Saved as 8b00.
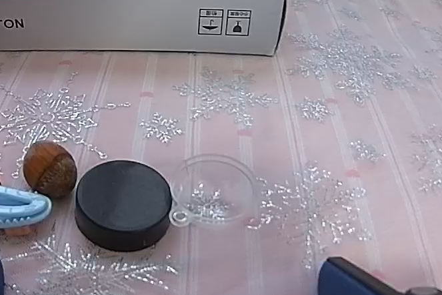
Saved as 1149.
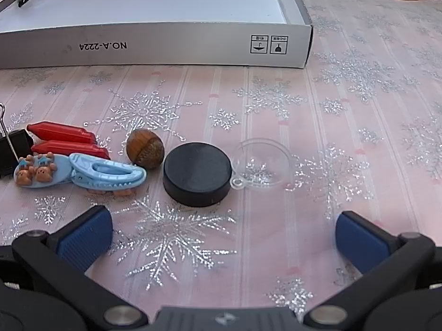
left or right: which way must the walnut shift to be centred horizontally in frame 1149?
right
